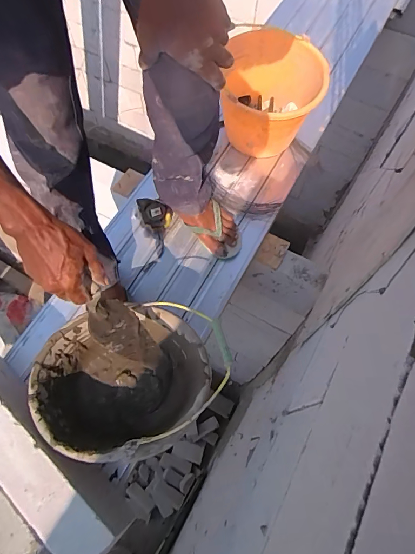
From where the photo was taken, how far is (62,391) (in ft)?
2.153

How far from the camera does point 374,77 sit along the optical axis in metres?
2.088

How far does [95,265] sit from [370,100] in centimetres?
220.7

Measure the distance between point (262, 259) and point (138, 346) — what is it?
49.6cm

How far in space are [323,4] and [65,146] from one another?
1.294 m

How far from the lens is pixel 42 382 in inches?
24.87

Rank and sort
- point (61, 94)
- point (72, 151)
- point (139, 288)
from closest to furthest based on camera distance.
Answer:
point (61, 94)
point (72, 151)
point (139, 288)

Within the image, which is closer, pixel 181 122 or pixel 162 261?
pixel 181 122

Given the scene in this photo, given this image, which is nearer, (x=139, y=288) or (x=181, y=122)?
(x=181, y=122)

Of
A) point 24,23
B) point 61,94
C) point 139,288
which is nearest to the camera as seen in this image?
point 24,23

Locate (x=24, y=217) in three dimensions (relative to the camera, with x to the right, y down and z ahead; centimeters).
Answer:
(-21.8, -7.1, 42.9)

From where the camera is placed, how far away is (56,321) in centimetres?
84.4

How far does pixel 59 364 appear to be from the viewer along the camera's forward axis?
667 millimetres

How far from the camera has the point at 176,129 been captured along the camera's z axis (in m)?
0.605

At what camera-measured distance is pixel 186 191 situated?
820 millimetres

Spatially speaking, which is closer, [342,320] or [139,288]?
[342,320]

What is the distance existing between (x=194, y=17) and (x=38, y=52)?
205 mm

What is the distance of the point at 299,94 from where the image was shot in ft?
3.329

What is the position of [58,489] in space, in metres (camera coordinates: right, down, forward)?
(-0.229, 0.326, 0.556)

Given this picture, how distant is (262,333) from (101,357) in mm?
814

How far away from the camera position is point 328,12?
131.0cm

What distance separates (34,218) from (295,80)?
0.859 metres

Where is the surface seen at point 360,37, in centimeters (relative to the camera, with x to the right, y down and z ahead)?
(53.4, -83.4, 126.1)
